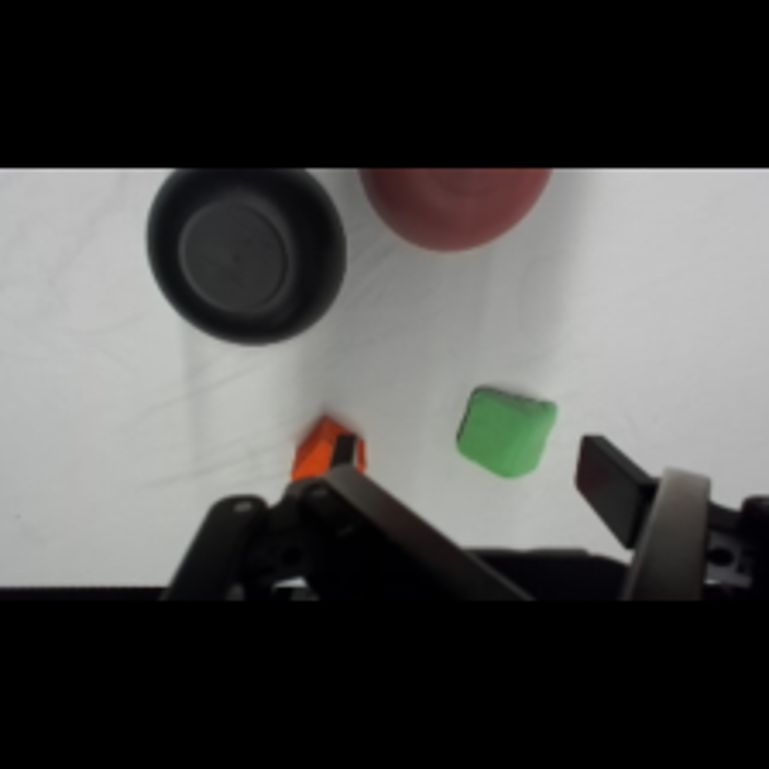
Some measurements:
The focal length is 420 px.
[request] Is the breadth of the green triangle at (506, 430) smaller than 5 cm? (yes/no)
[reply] no
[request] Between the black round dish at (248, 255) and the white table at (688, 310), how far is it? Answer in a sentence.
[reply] The white table at (688, 310) and the black round dish at (248, 255) sit about 44.5 cm from each other.
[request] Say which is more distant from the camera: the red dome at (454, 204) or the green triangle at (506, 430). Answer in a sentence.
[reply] Ranking the red dome at (454, 204) and the green triangle at (506, 430) by depth, the farther comes out as the green triangle.
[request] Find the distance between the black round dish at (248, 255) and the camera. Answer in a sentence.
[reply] From where the picture was taken, the black round dish at (248, 255) is about 32.8 cm away.
